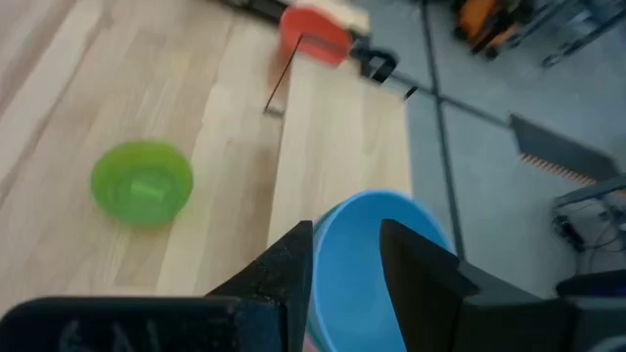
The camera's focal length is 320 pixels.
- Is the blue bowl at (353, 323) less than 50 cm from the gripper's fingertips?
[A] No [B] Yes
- B
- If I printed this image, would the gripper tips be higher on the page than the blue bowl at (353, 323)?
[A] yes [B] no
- A
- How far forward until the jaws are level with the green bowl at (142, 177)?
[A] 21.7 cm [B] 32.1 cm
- B
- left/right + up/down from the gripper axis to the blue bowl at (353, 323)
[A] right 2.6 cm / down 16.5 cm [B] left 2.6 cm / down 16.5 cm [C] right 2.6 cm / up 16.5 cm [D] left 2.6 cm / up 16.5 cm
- A
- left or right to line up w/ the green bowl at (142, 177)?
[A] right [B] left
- B
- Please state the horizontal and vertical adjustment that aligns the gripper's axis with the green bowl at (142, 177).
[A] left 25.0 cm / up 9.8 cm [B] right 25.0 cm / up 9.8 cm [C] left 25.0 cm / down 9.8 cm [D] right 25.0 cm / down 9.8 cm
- C
